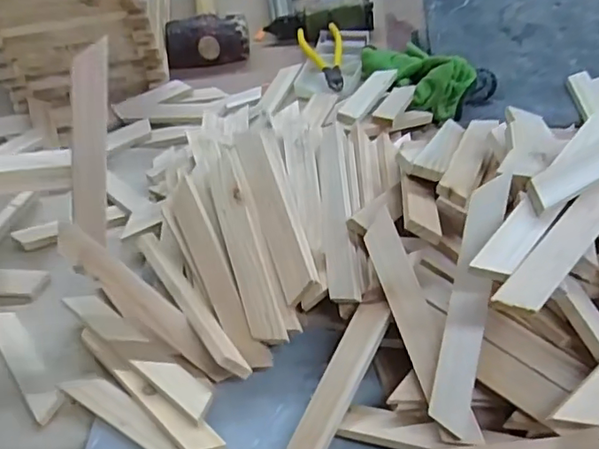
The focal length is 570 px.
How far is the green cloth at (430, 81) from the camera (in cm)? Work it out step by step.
Endpoints: (363, 49), (463, 100)
True size ~ 13.8 cm
Apparent size = sqrt((463 - 363)**2 + (100 - 49)**2) = 112 px
Depth = focal length * true size / apparent size = 570 * 13.8 / 112 = 70.2 cm
